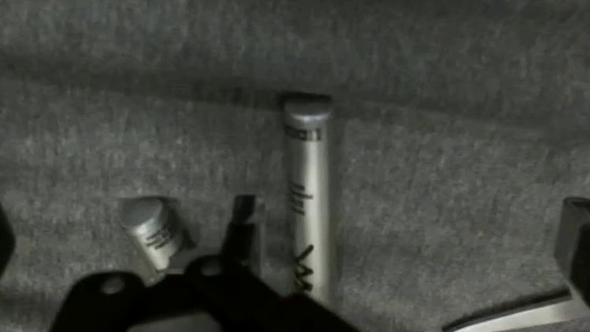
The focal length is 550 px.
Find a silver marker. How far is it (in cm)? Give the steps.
Location: (305, 107)
Endpoints: (289, 200), (329, 199)
Span in the image = √((329 - 289)² + (200 - 199)²) = 40 px
Physical span ≈ 1.2 cm
Depth = focal length · physical span / span in the image = 550 · 1.2 / 40 = 16.5 cm
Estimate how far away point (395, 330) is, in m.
0.21
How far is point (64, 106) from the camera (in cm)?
15.5
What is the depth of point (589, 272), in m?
0.14
